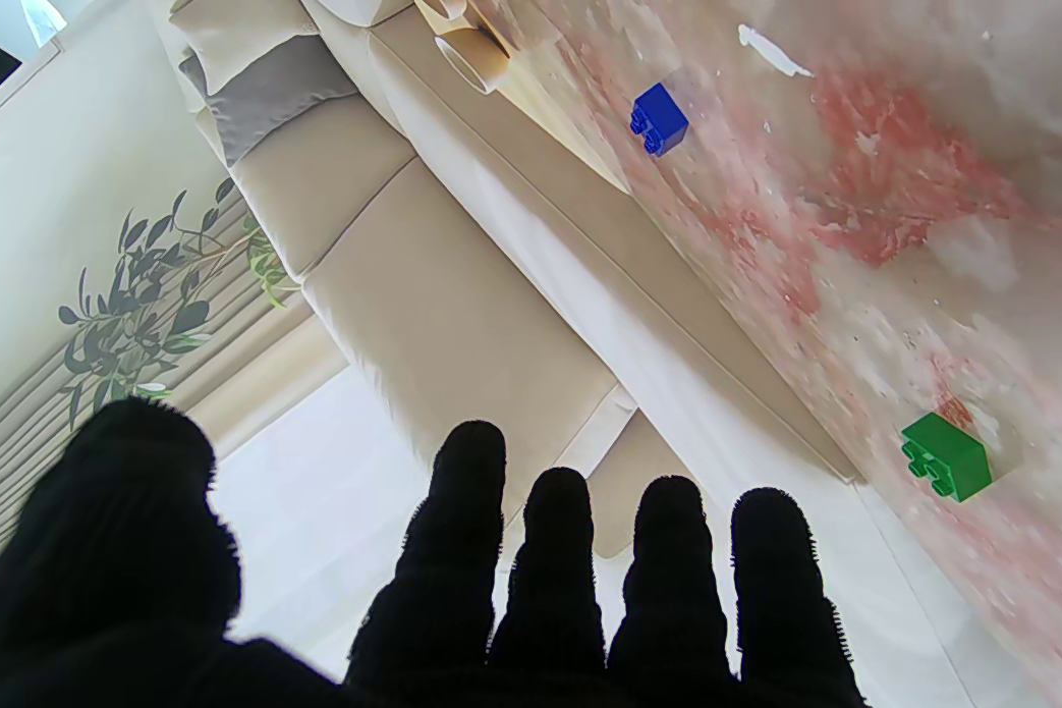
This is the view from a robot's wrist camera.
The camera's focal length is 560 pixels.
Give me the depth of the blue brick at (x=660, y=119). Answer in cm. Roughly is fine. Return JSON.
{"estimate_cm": 34}
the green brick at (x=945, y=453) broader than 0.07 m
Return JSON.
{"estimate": false}
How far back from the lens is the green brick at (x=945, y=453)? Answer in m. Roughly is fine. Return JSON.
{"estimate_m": 0.28}
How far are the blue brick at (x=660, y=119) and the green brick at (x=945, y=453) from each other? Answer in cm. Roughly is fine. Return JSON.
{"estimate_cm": 24}
